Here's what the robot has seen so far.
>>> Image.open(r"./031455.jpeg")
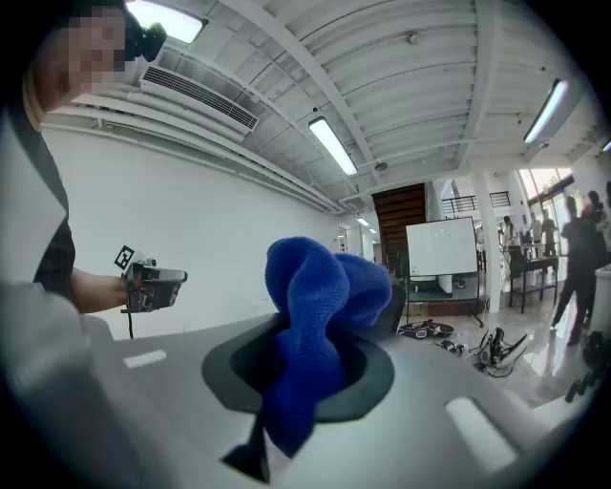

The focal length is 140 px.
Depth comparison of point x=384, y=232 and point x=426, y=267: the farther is point x=384, y=232.
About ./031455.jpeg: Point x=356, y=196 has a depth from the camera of 310 cm.
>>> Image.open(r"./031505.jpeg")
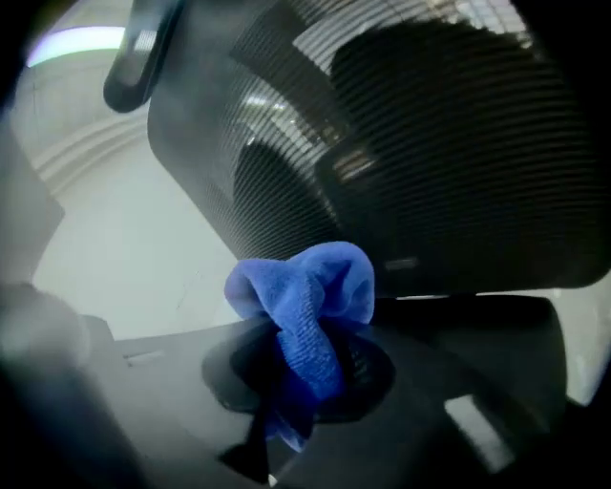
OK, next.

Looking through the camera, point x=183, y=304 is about 84 cm away.
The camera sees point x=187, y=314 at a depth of 83 cm.
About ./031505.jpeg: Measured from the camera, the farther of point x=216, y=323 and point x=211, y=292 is point x=211, y=292.
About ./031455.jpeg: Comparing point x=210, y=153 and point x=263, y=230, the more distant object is point x=263, y=230.
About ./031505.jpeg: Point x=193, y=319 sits 84 cm from the camera.
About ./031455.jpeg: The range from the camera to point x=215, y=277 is 165 cm.
